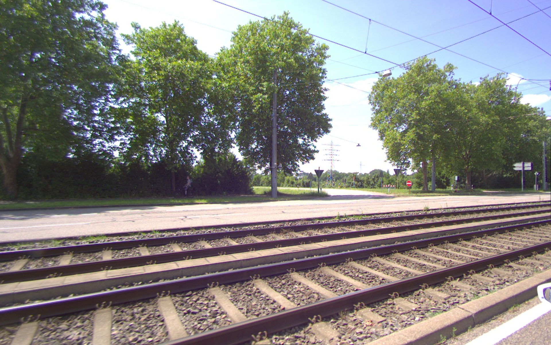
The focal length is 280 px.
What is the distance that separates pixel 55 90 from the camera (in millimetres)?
16762

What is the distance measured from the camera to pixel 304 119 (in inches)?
1122

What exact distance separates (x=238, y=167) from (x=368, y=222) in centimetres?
2315

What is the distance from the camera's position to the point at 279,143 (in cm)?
2870

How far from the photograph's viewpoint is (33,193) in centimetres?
2065

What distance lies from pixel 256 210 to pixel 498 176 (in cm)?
7211

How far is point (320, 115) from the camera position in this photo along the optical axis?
30.2 metres

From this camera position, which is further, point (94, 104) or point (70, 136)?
point (94, 104)

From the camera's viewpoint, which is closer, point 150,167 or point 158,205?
point 158,205

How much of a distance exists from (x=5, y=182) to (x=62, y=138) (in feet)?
17.0

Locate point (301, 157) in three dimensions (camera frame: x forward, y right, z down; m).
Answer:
(35.36, 3.04, -2.05)

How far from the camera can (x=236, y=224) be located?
8.47 m

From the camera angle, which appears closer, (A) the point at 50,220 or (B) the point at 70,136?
(A) the point at 50,220

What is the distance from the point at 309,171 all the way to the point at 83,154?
95.3ft

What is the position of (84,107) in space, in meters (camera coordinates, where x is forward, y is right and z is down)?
(23.53, -16.09, -5.32)

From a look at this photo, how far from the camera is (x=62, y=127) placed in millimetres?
19997

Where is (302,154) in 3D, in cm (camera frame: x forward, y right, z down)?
(3672, 320, -246)

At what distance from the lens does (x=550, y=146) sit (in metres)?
58.7

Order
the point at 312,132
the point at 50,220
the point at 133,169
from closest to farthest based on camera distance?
the point at 50,220
the point at 133,169
the point at 312,132

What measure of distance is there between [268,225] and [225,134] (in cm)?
1857

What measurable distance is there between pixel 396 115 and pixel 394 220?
100 feet

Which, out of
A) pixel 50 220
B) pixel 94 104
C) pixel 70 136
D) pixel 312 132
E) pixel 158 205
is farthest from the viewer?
pixel 312 132

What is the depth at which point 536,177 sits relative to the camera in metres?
61.1
